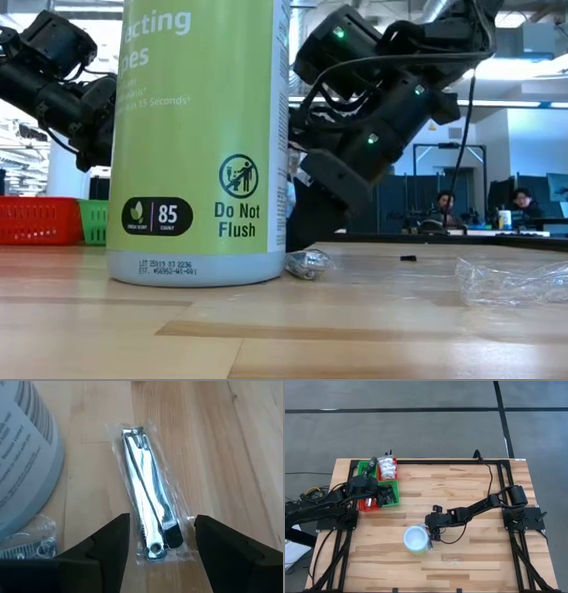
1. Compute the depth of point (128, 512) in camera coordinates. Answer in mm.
about 112 mm
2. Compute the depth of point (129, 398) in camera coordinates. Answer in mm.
about 141 mm
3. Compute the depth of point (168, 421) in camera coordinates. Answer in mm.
about 135 mm
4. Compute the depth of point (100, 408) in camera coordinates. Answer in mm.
about 137 mm
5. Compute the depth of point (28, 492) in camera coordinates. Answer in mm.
about 91 mm
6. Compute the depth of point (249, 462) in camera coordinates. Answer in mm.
about 126 mm
